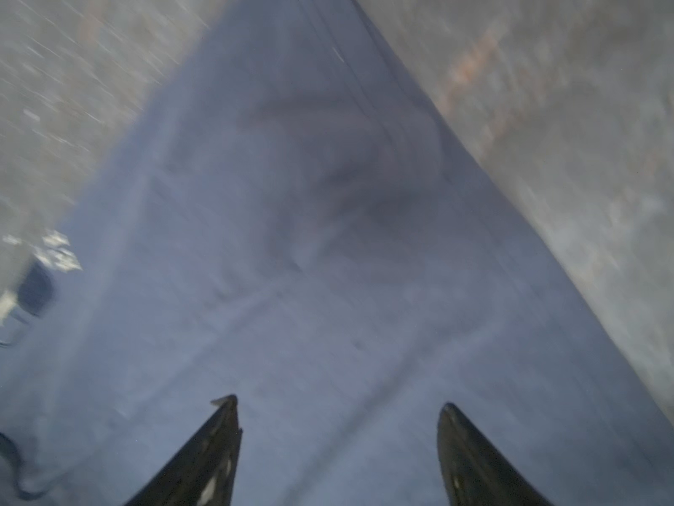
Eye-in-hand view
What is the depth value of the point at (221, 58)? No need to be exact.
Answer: About 0.18 m
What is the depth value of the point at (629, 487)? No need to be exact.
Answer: About 0.15 m
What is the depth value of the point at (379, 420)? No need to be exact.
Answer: About 0.18 m
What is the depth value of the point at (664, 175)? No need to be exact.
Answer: About 0.13 m
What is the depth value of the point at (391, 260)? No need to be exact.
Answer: About 0.17 m
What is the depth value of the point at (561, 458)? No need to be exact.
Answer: About 0.15 m
